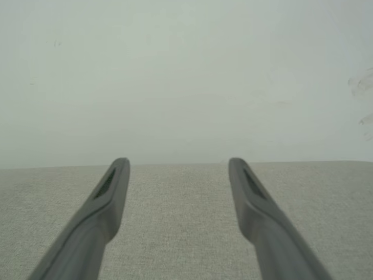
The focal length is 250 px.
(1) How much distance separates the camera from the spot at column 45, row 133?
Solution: 70.3 cm.
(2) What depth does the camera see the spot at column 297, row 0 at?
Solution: 54.2 cm.
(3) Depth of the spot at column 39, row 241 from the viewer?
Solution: 29.4 cm.
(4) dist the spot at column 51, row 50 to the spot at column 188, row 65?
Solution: 35.1 cm.
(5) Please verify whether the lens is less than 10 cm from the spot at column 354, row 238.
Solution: No.
